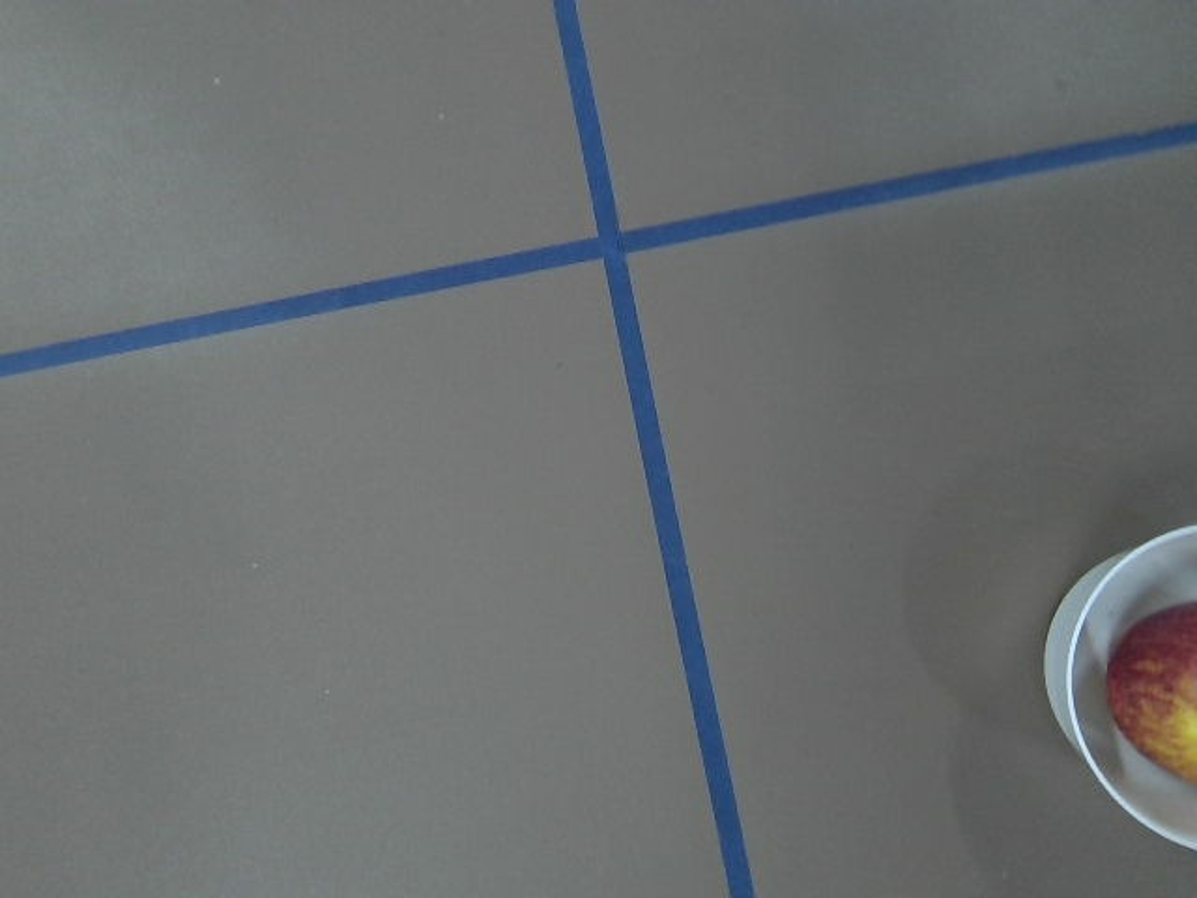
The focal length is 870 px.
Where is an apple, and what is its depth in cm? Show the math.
Position in the image: (1153, 665)
Opposite edges: (1152, 614), (1152, 760)
Apparent size = 760 - 614 = 146 px
Actual size ≈ 5.7 cm
Distance = focal length · actual size / apparent size = 870 · 5.7 / 146 = 34.0 cm
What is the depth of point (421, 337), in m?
0.381
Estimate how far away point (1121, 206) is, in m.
0.375
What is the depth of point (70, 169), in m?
0.393
